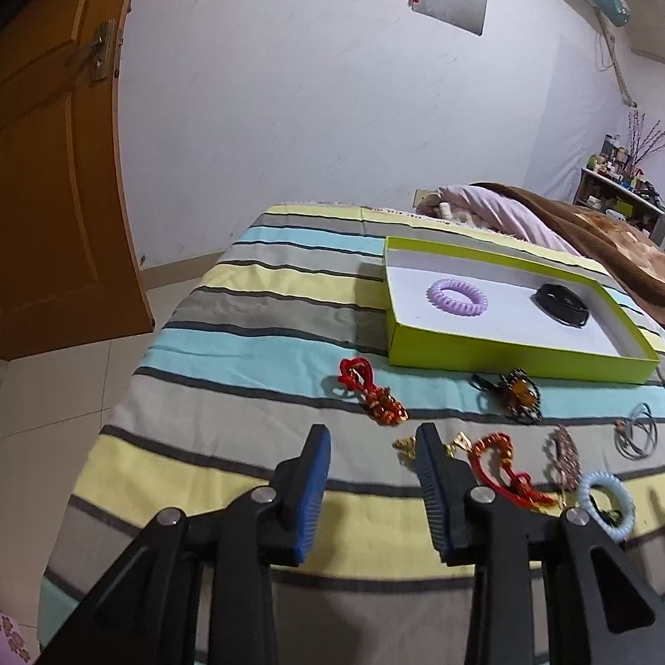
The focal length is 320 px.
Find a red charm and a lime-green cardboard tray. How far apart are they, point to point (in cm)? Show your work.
Red charm: at (356, 370), depth ≈ 19.8 cm
Lime-green cardboard tray: at (412, 347), depth ≈ 21.0 cm
Offset in the image plane ≈ 3.9 cm
Depth offset = 21.0 - 19.8 = 1.2 cm
Straight-line distance = √(offset in the image plane² + depth offset²) = √(3.9² + 1.2²) = 4.1 cm
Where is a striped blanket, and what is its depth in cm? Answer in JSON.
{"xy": [225, 397], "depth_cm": 18.1}
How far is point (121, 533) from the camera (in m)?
0.105
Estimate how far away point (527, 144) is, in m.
1.443
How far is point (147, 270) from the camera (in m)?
1.038
